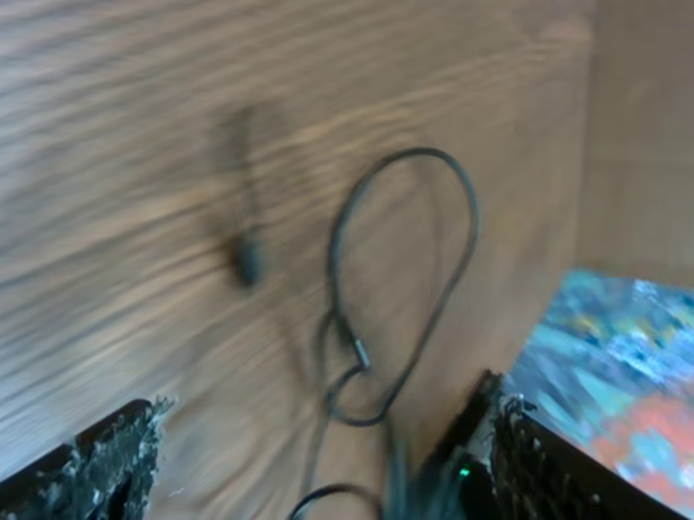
**Question:** Estimate the distance between the camera and the spot at [395, 106].
1. 327 millimetres 2. 175 millimetres 3. 1139 millimetres 4. 610 millimetres
**Answer:** 1.

**Question:** I need to know which is nearer the camera, the spot at [583, 49] or the spot at [352, 130].
1. the spot at [352, 130] 2. the spot at [583, 49]
**Answer:** 1.

**Question:** What's the length of the vector from the spot at [233, 46] to the spot at [422, 145]?
1. 646 millimetres 2. 284 millimetres 3. 188 millimetres 4. 428 millimetres
**Answer:** 3.

**Question:** I want to know how far the spot at [521, 39] is from the camera.
1. 487 millimetres 2. 131 millimetres 3. 68 millimetres 4. 253 millimetres
**Answer:** 1.

